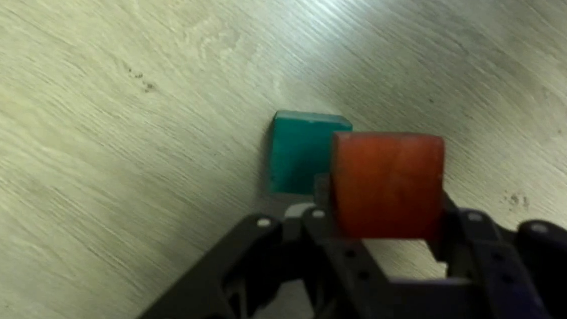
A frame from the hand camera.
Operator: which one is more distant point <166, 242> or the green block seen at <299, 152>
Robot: point <166, 242>
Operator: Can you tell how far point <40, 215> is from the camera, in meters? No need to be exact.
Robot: 0.30
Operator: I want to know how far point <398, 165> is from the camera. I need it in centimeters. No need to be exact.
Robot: 13
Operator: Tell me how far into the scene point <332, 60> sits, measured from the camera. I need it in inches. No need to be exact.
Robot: 11
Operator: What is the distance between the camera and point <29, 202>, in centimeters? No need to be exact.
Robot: 30
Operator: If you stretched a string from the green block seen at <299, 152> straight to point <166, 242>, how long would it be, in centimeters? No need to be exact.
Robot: 15
